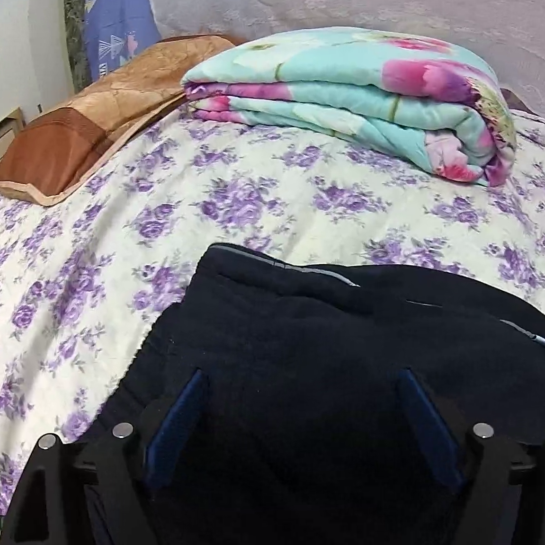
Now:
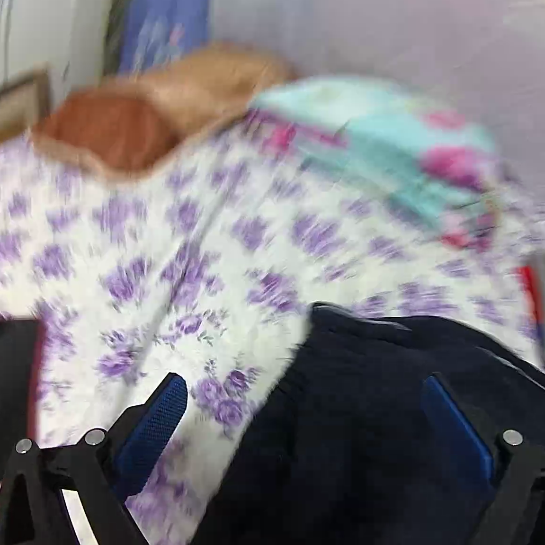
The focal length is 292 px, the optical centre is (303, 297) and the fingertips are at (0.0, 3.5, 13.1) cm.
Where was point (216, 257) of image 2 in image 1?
[109, 260]
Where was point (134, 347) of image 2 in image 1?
[14, 379]
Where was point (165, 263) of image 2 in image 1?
[53, 281]
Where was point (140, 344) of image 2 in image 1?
[20, 375]
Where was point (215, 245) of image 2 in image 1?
[112, 246]
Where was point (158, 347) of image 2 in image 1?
[43, 376]
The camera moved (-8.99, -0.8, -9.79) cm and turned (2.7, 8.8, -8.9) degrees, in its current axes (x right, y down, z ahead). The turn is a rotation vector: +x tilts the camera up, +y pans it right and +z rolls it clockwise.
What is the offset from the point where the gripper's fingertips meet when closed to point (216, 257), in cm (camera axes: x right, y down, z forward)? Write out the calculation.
Same point in image 1: (109, 260)
Lens distortion: too large to triangulate
Depth ≈ 26.2 cm
Right of the camera ≈ -8.1 cm
Down from the camera ≈ -3.7 cm
Offset = (right, down, depth) - fingertips = (-8.1, -3.7, 26.2) - (0.0, 3.5, 13.1) = (-8.1, -7.2, 13.1) cm
Between the fingers? no
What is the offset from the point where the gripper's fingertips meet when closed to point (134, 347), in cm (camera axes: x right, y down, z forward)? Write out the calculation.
Same point in image 1: (14, 379)
Lens distortion: too large to triangulate
Depth ≈ 17.8 cm
Right of the camera ≈ -11.9 cm
Down from the camera ≈ 3.6 cm
Offset = (right, down, depth) - fingertips = (-11.9, 3.6, 17.8) - (0.0, 3.5, 13.1) = (-11.9, 0.1, 4.7) cm
Between the fingers? no
